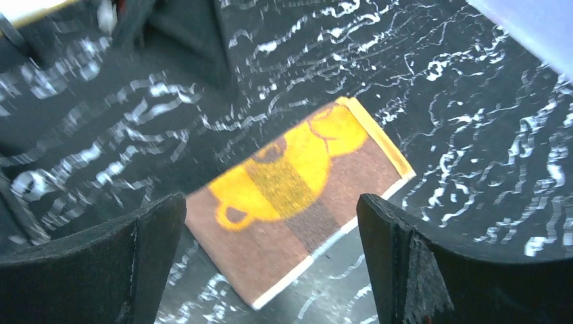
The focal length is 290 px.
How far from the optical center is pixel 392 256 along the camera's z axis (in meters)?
0.104

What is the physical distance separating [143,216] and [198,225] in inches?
8.02

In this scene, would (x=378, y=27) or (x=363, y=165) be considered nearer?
(x=363, y=165)

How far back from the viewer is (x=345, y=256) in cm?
32.4

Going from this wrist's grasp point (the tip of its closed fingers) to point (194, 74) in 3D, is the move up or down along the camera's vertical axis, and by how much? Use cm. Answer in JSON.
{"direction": "up", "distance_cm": 7.8}

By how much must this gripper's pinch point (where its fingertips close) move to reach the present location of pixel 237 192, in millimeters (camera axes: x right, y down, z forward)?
(-45, 13, 168)

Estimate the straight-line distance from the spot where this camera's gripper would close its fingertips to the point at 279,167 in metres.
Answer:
0.182

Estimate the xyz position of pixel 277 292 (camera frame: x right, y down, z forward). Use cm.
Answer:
(-0.9, 12.5, 28.5)

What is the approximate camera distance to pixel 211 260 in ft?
1.002

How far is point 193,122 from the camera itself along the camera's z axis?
35.8 cm

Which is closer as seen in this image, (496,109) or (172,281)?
(172,281)

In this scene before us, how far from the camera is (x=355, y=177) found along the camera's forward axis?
1.101ft

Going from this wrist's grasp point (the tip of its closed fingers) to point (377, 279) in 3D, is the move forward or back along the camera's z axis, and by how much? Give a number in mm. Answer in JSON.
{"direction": "back", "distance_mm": 29}

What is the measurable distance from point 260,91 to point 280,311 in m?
0.263

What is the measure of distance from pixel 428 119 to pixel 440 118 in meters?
0.019

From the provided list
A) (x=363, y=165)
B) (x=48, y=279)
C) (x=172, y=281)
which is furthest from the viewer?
(x=363, y=165)

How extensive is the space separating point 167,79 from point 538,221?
51.0 cm

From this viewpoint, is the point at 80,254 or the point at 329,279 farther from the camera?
the point at 329,279

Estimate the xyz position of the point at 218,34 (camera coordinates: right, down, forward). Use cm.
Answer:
(-4.4, -8.4, 18.8)

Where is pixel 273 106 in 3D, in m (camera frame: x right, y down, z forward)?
(-0.018, -0.076, 0.380)

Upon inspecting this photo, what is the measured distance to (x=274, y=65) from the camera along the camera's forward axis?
0.404 meters

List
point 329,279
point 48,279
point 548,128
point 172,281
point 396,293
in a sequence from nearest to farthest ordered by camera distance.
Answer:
point 48,279 → point 396,293 → point 172,281 → point 329,279 → point 548,128

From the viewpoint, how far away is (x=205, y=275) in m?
0.299

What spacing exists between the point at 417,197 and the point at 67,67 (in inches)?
18.31

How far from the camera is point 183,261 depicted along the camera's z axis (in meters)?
0.301

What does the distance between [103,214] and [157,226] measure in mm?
241

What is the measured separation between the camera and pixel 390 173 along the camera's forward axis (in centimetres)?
33.8
